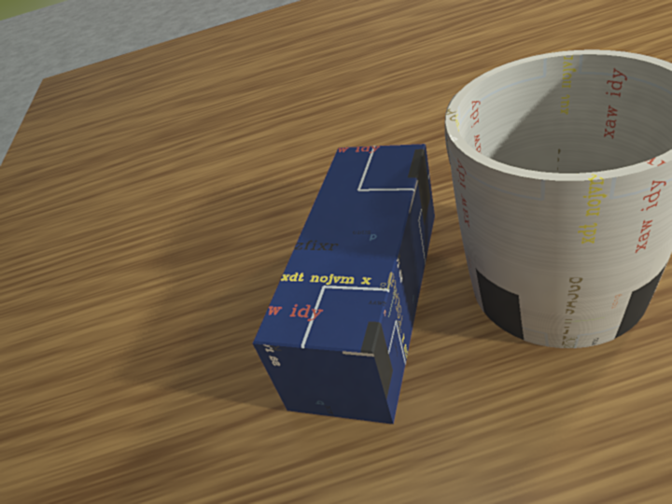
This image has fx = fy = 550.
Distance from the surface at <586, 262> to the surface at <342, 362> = 100 mm
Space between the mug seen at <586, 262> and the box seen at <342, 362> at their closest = 11 mm
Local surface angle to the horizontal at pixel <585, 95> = 89°
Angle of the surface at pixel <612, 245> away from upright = 2°
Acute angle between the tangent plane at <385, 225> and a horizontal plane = 0°
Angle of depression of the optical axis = 41°
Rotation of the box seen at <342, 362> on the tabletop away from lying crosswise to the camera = 75°
